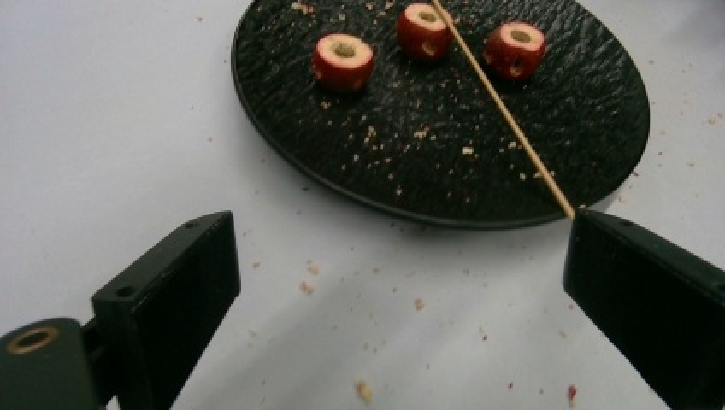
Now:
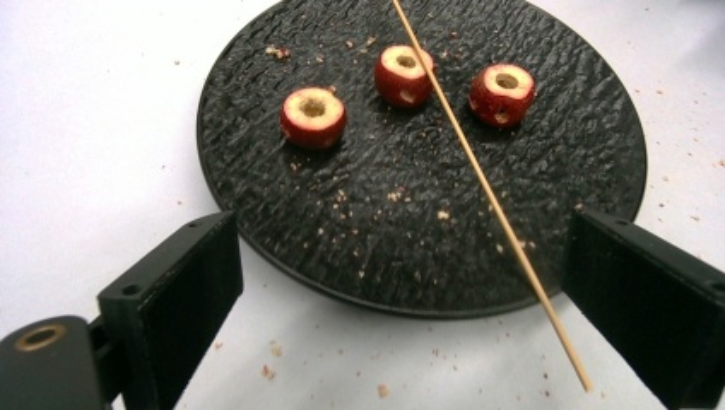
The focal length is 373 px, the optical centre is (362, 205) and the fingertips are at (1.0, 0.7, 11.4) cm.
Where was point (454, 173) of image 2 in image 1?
[473, 118]
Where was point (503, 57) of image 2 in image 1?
[513, 21]
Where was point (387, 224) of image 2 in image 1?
[416, 156]
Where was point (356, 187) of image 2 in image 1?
[384, 125]
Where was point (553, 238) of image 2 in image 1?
[570, 169]
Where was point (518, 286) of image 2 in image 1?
[543, 204]
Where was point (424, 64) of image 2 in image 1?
[445, 18]
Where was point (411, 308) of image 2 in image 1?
[447, 218]
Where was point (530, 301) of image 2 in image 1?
[556, 216]
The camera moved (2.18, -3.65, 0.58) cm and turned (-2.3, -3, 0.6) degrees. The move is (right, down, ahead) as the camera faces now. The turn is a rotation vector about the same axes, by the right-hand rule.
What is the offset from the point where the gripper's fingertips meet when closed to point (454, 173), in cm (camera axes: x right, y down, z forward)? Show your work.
Same point in image 1: (473, 118)
Lens distortion: small
With the camera's turn undone = (473, 118) rotated by (2.3, 3, -0.6) degrees = (495, 99)
Parallax in y = 99 - 173 = -74 px
Pixels from centre = 99 - 205 = -106 px
Depth = (focal length * move down - pixels from centre * move ahead) / parallax = (373 * (-3.65) - (-106) * 0.58) / (-74) = (-1361.45 - (-61.48)) / (-74) = -1299.97 / (-74) = 17.6 cm
Right of the camera = (x - centre x) * depth / focal length = (454 - 362) * 17.6 / 373 = 4.3 cm
Down from the camera = (y - centre y) * depth / focal length = (173 - 205) * 17.6 / 373 = -1.5 cm
Offset = (right, down, depth) - fingertips = (4.3, -1.5, 17.6) - (1.0, 0.7, 11.4) = (3.3, -2.2, 6.2) cm
Between the fingers? no
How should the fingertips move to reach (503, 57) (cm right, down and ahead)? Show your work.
Same point in image 1: (513, 21)
Lens distortion: small
With the camera's turn undone = (513, 21) rotated by (2.3, 3, -0.6) degrees = (538, -4)
Parallax in y = -4 - 57 = -61 px
Pixels from centre = -4 - 205 = -209 px
Depth = (focal length * move down - pixels from centre * move ahead) / parallax = (373 * (-3.65) - (-209) * 0.58) / (-61) = (-1361.45 - (-121.22)) / (-61) = -1240.23 / (-61) = 20.3 cm
Right of the camera = (x - centre x) * depth / focal length = (503 - 362) * 20.3 / 373 = 7.7 cm
Down from the camera = (y - centre y) * depth / focal length = (57 - 205) * 20.3 / 373 = -8.1 cm
Offset = (right, down, depth) - fingertips = (7.7, -8.1, 20.3) - (1.0, 0.7, 11.4) = (6.7, -8.8, 8.9) cm
Between the fingers? no
